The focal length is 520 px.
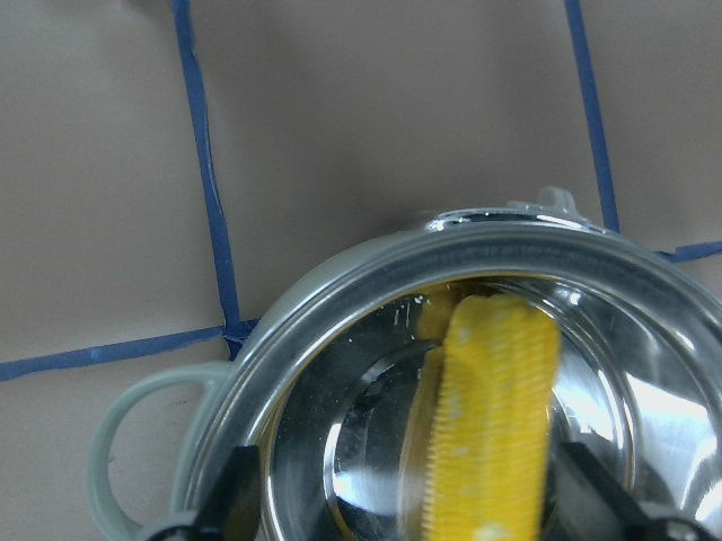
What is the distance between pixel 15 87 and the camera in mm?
295

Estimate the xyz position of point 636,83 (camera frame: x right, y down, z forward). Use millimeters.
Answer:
(174, -121, 334)

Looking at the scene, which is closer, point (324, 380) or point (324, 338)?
point (324, 338)

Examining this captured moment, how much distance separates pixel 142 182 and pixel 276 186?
0.251ft

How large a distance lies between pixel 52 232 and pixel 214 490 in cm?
23.7

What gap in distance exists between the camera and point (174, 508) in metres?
0.178

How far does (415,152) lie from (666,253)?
174 millimetres

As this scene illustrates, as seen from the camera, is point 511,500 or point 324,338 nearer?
point 324,338

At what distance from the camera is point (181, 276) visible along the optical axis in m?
0.304

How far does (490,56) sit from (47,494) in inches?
14.47

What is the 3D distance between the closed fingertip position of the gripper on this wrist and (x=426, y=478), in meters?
0.104

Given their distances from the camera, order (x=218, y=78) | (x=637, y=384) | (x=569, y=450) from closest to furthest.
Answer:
(x=569, y=450) < (x=637, y=384) < (x=218, y=78)

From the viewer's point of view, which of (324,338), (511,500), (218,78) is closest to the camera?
(324,338)

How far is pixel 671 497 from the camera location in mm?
247

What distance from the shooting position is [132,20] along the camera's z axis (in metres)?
0.302

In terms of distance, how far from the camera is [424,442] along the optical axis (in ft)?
0.837

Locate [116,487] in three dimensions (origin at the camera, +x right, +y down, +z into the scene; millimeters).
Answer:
(-142, 124, 300)

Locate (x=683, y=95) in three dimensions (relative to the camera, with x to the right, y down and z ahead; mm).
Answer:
(206, -115, 337)

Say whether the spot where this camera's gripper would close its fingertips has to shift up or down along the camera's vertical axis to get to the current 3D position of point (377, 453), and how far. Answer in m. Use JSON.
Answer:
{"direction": "down", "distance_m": 0.038}

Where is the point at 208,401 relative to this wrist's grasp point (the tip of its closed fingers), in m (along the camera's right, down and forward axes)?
(-0.066, -0.013, 0.020)

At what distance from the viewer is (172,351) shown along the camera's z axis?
0.304 m

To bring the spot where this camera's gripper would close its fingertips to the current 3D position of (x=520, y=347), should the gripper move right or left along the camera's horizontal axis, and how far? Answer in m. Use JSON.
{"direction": "right", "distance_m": 0.057}

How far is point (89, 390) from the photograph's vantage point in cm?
29.9

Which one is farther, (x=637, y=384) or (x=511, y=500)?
(x=637, y=384)

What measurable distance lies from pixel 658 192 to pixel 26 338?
1.286ft

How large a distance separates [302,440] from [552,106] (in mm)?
249

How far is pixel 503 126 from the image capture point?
0.325m
